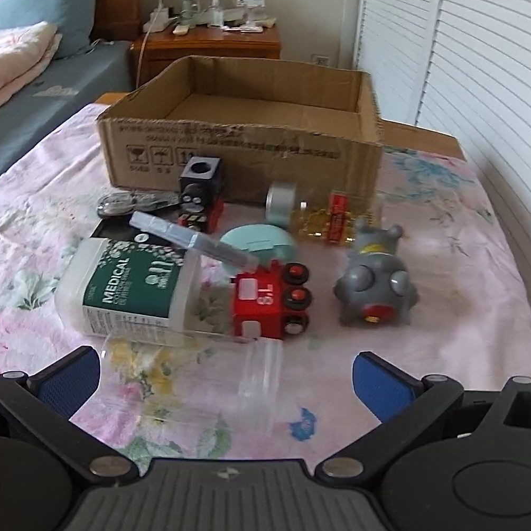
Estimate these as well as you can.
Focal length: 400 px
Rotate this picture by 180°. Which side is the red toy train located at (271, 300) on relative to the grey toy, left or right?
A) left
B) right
B
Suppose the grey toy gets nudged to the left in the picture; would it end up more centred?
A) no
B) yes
B
